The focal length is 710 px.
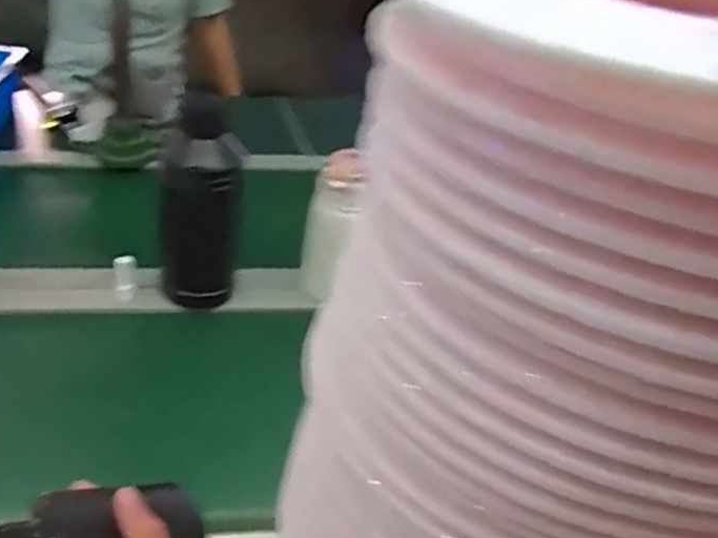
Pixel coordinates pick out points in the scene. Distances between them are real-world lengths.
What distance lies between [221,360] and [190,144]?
0.741 ft

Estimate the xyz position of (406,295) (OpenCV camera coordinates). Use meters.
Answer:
(0.015, 0.010, 0.263)

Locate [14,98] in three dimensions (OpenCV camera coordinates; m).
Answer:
(-0.605, -0.303, 1.179)

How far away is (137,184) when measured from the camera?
1.01 meters

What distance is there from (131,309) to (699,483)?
2.030 feet

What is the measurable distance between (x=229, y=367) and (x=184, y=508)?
13.51 inches

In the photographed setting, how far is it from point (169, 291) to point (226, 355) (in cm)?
9.8

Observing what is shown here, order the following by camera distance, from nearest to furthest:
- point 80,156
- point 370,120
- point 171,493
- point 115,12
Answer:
1. point 370,120
2. point 171,493
3. point 115,12
4. point 80,156

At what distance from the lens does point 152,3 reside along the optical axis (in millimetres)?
1570

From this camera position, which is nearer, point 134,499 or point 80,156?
point 134,499

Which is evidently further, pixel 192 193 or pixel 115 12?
pixel 115 12

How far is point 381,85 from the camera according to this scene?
24.0cm

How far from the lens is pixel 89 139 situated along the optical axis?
104.8 cm

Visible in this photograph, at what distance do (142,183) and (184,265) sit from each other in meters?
0.32

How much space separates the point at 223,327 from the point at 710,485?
0.58 m

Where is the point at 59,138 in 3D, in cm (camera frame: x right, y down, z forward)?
(-48.7, -21.5, 110.3)

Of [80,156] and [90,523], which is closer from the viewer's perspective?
[90,523]

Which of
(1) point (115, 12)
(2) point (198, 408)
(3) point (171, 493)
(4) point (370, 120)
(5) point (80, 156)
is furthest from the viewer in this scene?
(5) point (80, 156)

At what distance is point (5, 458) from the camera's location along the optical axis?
57.1 cm

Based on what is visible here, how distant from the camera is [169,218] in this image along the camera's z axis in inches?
28.50

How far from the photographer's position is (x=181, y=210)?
2.358 ft

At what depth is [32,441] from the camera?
592mm

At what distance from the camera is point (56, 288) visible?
2.467 feet
